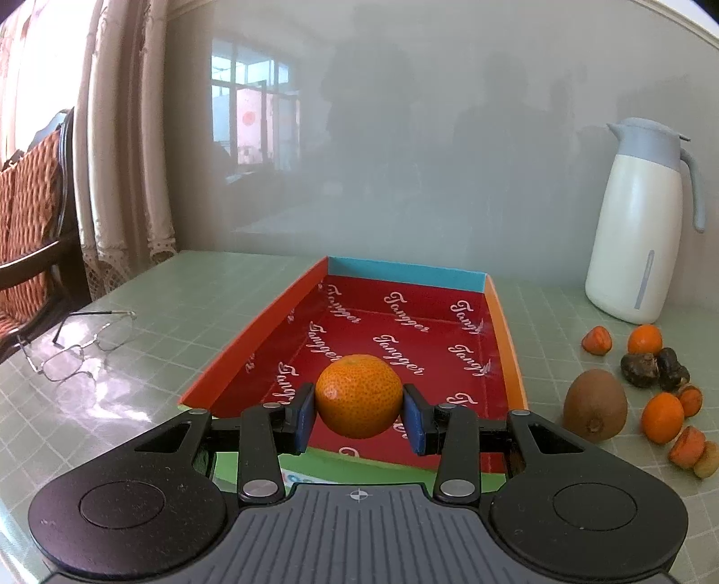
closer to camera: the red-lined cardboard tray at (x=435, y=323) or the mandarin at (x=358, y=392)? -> the mandarin
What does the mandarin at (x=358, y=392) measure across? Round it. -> 3 centimeters
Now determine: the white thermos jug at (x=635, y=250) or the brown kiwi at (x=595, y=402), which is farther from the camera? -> the white thermos jug
